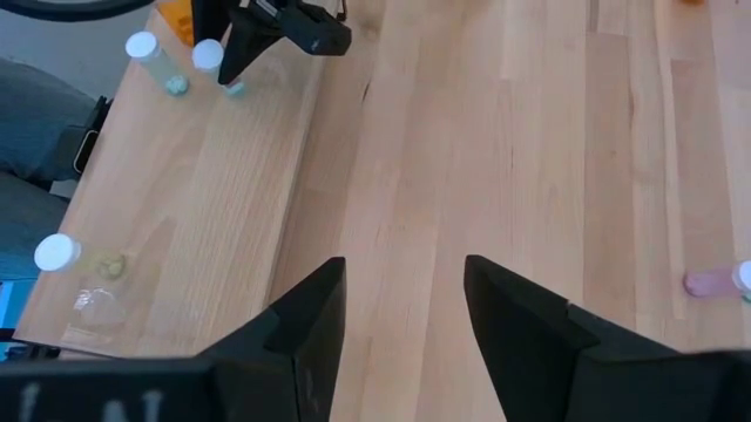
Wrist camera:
Q: Find the gripper-frame vertical offset from the pointing axis to the small medicine bottle seen at (144, 50). In millimetres, please. Roughly is fine.
A: 70mm up
Q: The pink bottle seen at (721, 281): how far in front of the fingers, along the direction the hand points? In millimetres, please. Roughly is fine.
A: 176mm
Q: How far forward of the tool tip is the small medicine bottle seen at (144, 50), along the tool axis? In millimetres, please. Roughly is fine.
A: 248mm
Q: Is the white cap seen at (59, 250) on the gripper's right or left side?
A: Left
